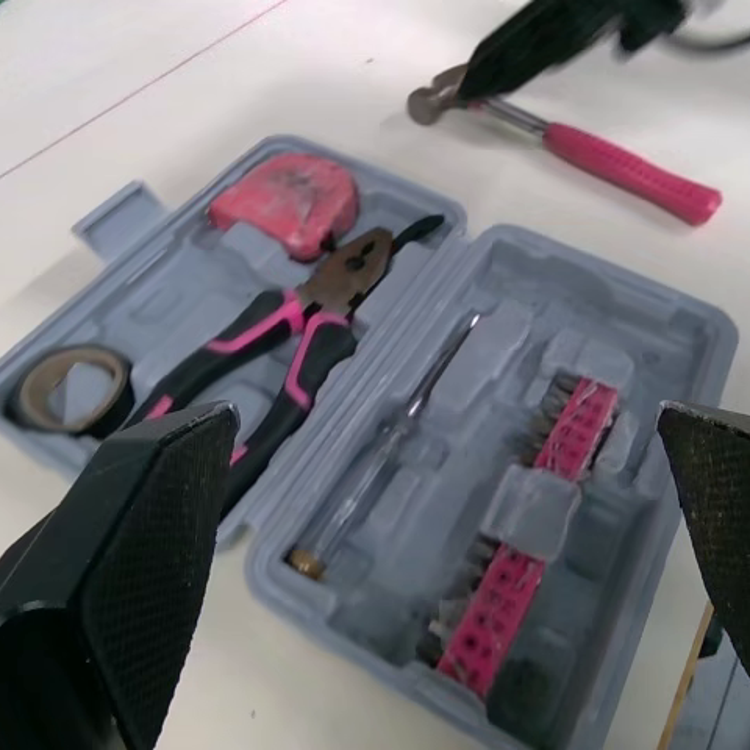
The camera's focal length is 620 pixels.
For someone standing behind the camera and looking the same way, is the tape roll to their right or left?
left
Of the two upright gridlines in a rule-of-thirds overlay, which one, left or right, is closer to the tape roll?
left
